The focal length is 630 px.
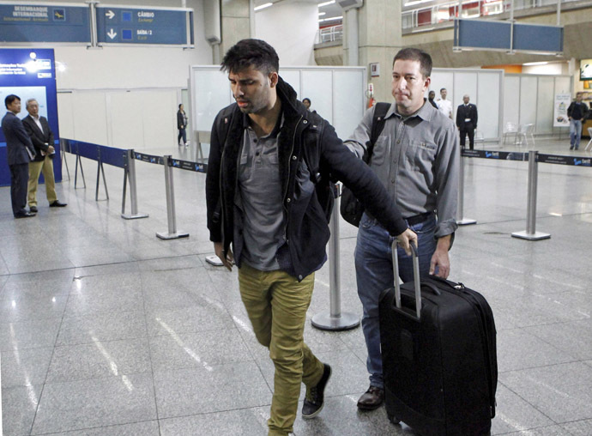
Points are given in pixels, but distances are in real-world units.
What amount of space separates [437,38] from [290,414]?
79.9ft

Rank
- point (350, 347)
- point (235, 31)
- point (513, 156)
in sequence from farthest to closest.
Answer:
1. point (235, 31)
2. point (513, 156)
3. point (350, 347)

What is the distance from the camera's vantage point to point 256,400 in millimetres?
3215

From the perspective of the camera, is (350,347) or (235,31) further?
(235,31)

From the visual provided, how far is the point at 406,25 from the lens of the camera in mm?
26781

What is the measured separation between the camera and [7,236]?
25.0ft

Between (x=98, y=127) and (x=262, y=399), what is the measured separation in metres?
22.5

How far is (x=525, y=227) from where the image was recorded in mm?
7414

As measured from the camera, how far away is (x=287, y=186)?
7.77 feet

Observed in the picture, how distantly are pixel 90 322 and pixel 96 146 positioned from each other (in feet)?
22.2

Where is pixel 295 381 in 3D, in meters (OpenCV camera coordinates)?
(0.00, 0.67, 2.57)

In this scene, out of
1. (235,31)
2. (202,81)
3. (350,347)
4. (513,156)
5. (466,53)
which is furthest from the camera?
(466,53)

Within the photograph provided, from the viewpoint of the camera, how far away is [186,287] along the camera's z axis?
17.5 ft

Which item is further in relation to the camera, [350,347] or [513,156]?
[513,156]

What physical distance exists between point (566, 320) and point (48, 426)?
330cm

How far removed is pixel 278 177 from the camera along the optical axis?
7.91ft

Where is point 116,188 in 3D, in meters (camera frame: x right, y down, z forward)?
(-3.56, -0.59, 12.47)

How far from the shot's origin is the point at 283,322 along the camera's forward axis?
2.51 meters

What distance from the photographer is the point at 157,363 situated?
373 centimetres

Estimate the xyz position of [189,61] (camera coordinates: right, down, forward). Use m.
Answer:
(-4.47, -6.55, 26.31)

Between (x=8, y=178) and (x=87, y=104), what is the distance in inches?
473

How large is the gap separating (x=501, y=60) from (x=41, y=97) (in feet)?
63.4

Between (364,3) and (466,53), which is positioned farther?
(466,53)
